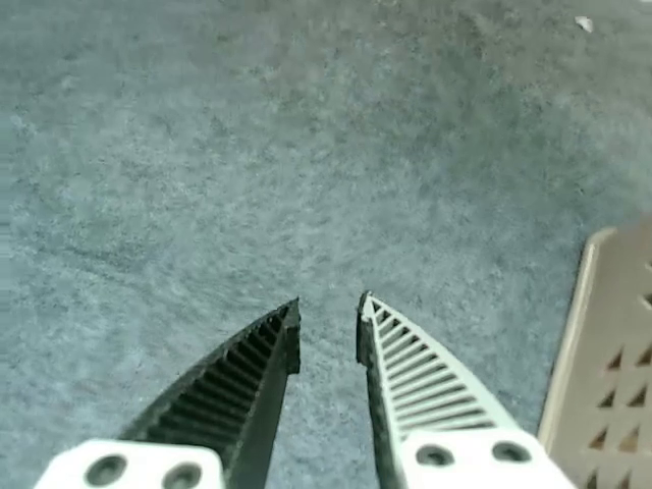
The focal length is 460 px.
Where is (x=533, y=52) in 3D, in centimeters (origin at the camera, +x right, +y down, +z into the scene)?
(12.6, -11.6, 28.0)

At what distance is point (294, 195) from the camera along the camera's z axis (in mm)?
225

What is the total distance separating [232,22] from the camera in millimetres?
257

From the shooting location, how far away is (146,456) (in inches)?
2.88

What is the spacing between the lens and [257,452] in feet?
0.310

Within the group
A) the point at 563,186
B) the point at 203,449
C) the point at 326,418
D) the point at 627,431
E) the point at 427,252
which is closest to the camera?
the point at 203,449

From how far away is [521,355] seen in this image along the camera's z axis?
8.35 inches

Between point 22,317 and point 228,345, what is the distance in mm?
128

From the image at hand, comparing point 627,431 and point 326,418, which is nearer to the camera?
point 627,431

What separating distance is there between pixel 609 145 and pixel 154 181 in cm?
24.8

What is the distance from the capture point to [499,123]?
0.846 feet

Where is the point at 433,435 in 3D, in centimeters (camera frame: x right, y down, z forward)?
(1.8, 3.2, 7.7)

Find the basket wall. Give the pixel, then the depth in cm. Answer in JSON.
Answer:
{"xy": [603, 347], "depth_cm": 18.9}

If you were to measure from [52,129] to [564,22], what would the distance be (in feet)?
0.996

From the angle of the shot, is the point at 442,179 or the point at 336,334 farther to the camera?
the point at 442,179

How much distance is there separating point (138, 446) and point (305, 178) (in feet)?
0.553

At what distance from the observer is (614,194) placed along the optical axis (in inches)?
9.90

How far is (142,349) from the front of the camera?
0.191 meters
